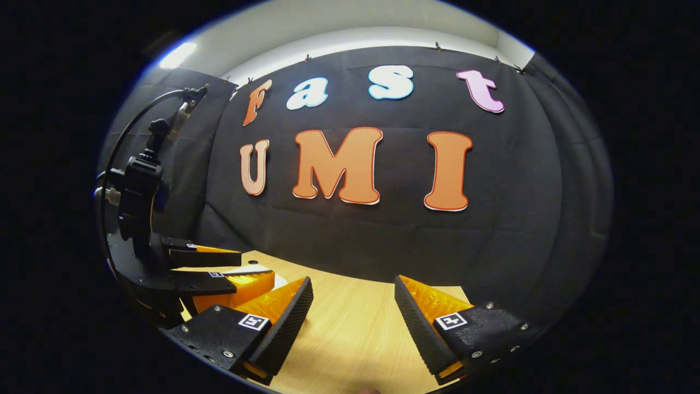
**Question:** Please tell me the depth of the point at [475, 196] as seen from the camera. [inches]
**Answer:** It's about 18.8 in away.

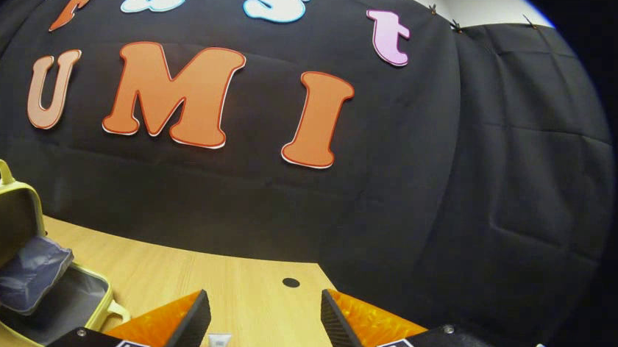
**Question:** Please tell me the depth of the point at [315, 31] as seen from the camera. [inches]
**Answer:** It's about 22.4 in away.

